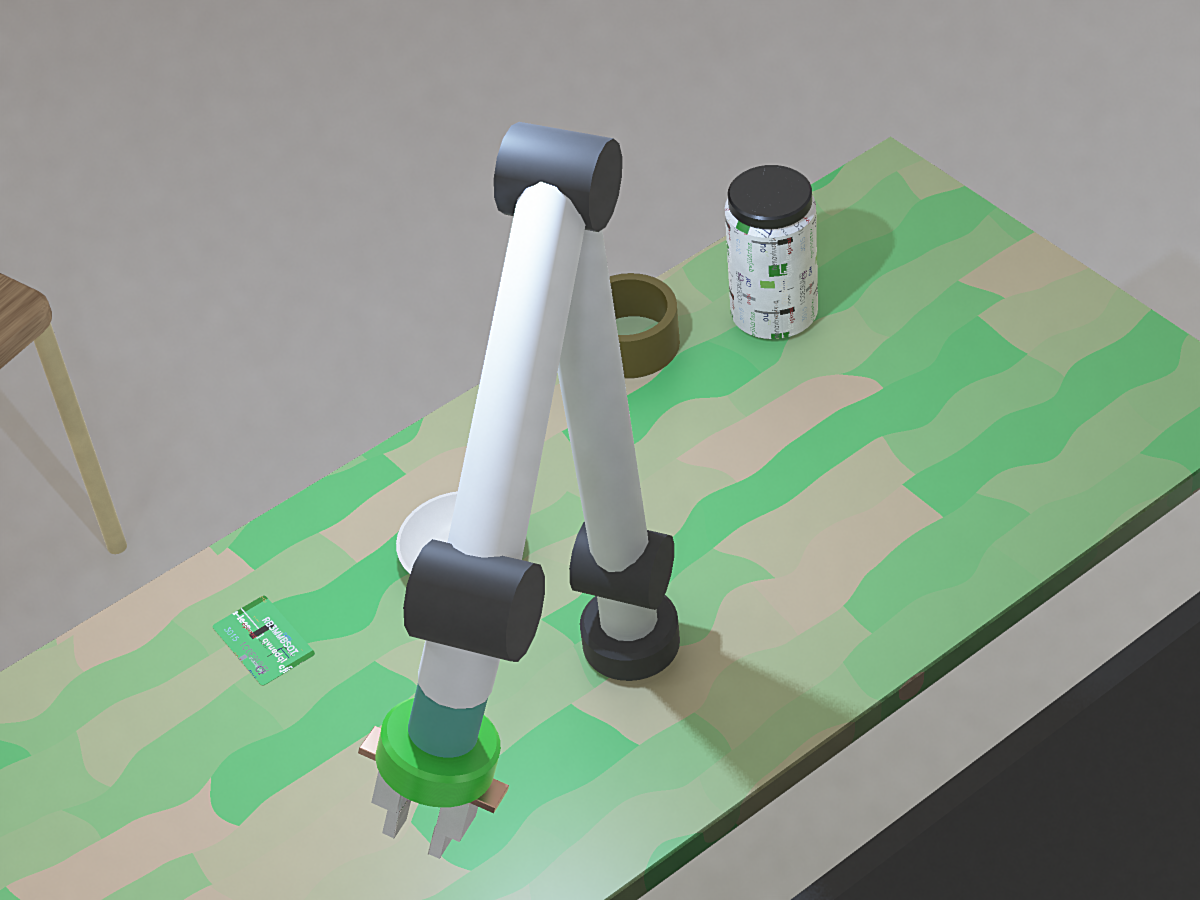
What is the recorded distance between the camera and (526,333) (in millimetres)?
1486

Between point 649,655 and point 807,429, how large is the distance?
1.032 feet

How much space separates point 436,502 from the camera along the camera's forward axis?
206.6cm

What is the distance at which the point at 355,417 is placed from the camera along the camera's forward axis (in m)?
3.428

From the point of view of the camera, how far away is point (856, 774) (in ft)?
9.583

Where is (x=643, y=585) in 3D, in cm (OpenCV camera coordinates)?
(3.4, 10.7, 185.5)

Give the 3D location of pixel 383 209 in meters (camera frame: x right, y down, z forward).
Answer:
(-0.347, -0.385, 3.748)

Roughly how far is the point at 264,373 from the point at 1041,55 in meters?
1.400

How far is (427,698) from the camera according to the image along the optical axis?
1466mm

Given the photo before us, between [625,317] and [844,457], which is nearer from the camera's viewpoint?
[844,457]

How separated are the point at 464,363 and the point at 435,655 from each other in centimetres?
206.3

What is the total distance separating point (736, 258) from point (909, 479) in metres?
0.263

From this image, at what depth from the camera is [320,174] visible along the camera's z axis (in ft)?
12.539

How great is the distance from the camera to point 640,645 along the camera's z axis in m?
1.922

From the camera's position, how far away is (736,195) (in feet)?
6.960

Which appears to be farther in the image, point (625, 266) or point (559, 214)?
point (625, 266)

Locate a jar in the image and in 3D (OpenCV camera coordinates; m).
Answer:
[772,251], at (0.156, -0.180, 2.120)

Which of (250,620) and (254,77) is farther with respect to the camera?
(254,77)
